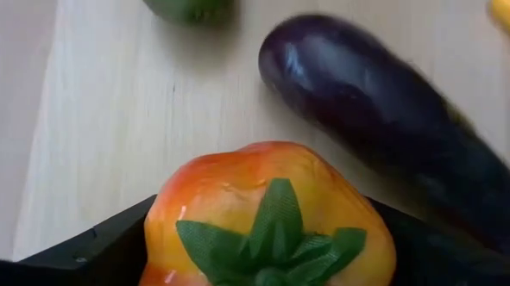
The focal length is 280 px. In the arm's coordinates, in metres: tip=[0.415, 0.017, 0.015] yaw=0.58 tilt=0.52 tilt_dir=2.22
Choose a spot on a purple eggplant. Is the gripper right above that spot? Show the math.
Purple eggplant: pixel (372, 95)
Spot straight below the gripper: (262, 206)
Gap right in the image ≈ 0.042 m
Gap up in the image ≈ 0.041 m
Image right, in the arm's axes = (cos(yaw), sin(yaw)) = (cos(0.58), sin(0.58)) = (0.836, 0.548)
Image up, in the arm's axes = (-sin(yaw), cos(yaw)) = (-0.548, 0.836)
Move = gap right × image right + gap up × image up = 0.042 × (0.836, 0.548) + 0.041 × (-0.548, 0.836) = (0.013, 0.057) m
Target = tip + move = (0.415, 0.017) + (0.013, 0.057) = (0.428, 0.074) m
Length of the move = √(0.013² + 0.057²) = 0.058 m
Lined up (within 0.02 m)? 0.058 ≥ 0.02, so no
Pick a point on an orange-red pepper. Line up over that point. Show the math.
Orange-red pepper: pixel (269, 233)
Spot straight below the gripper: (262, 206)
Gap right in the image ≈ 0.001 m
Gap up in the image ≈ -0.006 m
Image right, in the arm's axes = (cos(yaw), sin(yaw)) = (cos(0.58), sin(0.58)) = (0.836, 0.548)
Image up, in the arm's axes = (-sin(yaw), cos(yaw)) = (-0.548, 0.836)
Move = gap right × image right + gap up × image up = 0.001 × (0.836, 0.548) + (-0.006) × (-0.548, 0.836) = (0.004, -0.004) m
Target = tip + move = (0.415, 0.017) + (0.004, -0.004) = (0.419, 0.013) m
Length of the move = √(0.004² + (-0.004)²) = 0.006 m
Lined up before moving (within 0.02 m)? 0.006 < 0.02, so yes
